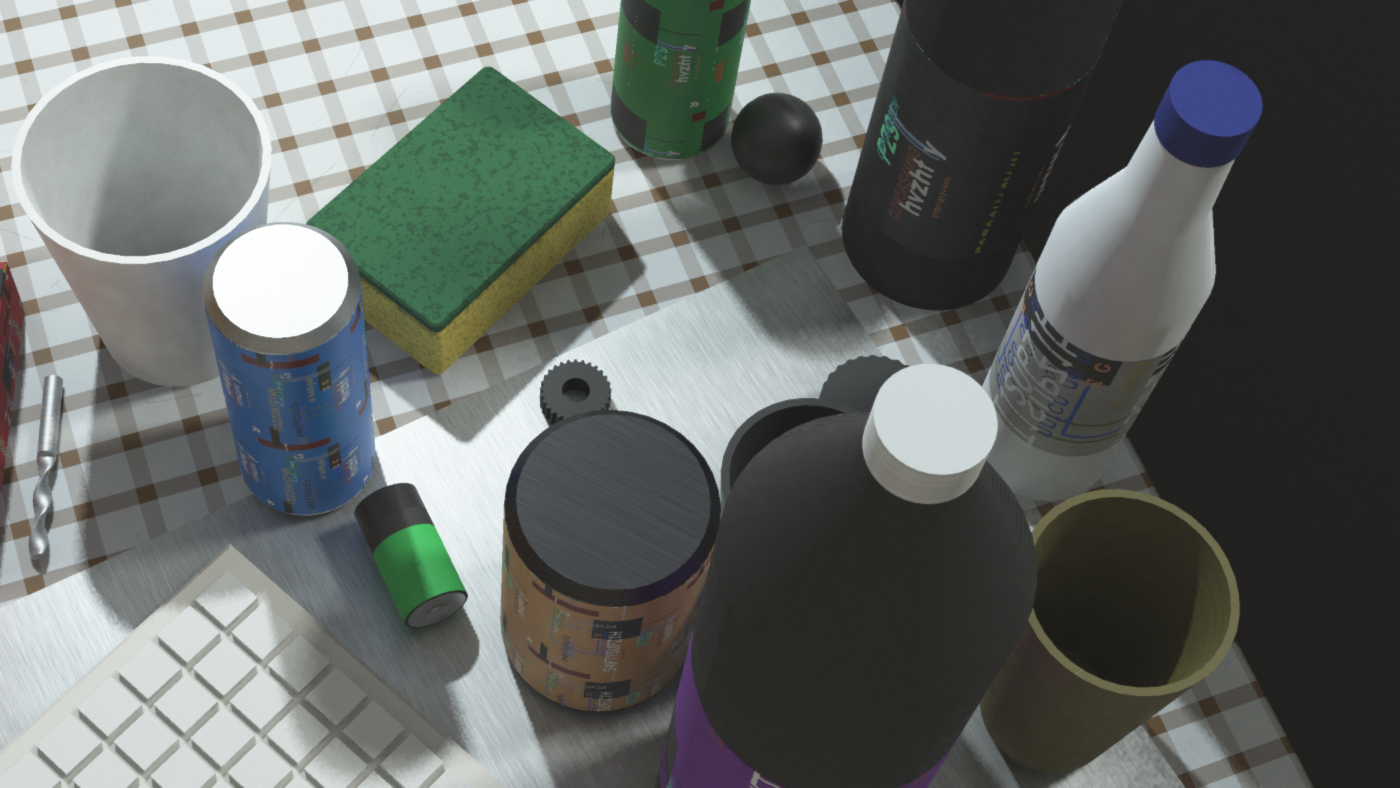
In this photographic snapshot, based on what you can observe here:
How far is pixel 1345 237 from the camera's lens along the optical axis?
110.2 cm

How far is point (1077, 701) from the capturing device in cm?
69.2

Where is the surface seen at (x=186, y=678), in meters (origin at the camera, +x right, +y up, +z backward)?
(-0.187, -0.104, -0.742)

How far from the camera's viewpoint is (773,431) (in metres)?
0.737

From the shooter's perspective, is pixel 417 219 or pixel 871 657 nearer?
pixel 871 657

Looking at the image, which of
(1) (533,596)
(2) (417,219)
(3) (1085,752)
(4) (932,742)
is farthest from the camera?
(2) (417,219)

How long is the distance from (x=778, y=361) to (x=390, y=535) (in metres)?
0.183

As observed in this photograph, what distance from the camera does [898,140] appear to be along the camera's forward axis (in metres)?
0.793

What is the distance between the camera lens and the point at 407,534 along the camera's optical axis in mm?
768

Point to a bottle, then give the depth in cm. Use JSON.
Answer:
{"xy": [1117, 291], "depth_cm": 70.4}

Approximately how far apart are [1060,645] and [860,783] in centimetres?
22.7

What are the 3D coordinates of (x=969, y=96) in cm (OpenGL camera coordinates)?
(9.9, 10.9, -74.6)

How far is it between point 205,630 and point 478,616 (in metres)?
0.102

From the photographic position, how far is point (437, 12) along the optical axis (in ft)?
3.029

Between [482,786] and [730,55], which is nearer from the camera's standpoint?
[482,786]

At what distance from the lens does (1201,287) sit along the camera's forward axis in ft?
2.335

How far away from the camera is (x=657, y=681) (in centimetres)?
75.8

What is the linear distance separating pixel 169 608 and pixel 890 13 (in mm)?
429
